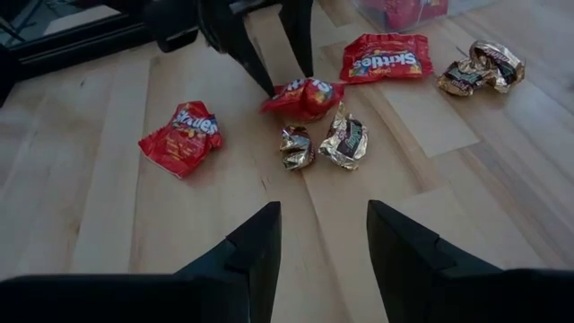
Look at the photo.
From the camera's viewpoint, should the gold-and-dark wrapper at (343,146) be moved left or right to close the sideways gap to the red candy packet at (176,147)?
Left
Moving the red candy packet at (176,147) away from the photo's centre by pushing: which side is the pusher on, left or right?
Right
